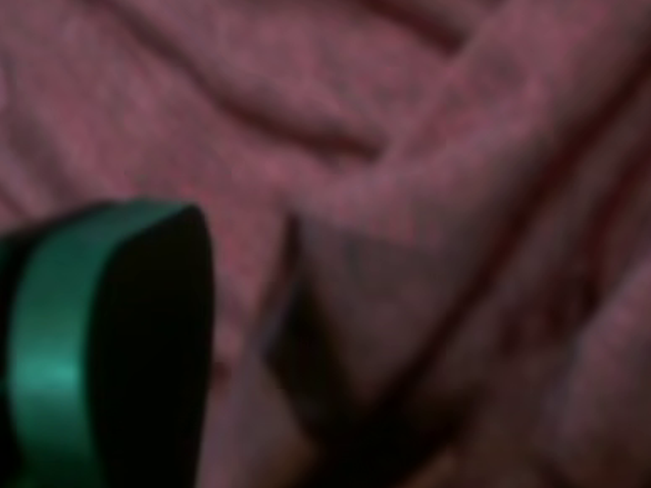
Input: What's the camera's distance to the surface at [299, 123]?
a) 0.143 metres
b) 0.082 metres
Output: a) 0.143 metres
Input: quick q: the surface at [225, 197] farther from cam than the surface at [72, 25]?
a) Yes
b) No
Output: b) No
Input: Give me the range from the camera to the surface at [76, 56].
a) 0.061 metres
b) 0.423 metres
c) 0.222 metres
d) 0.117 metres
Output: c) 0.222 metres
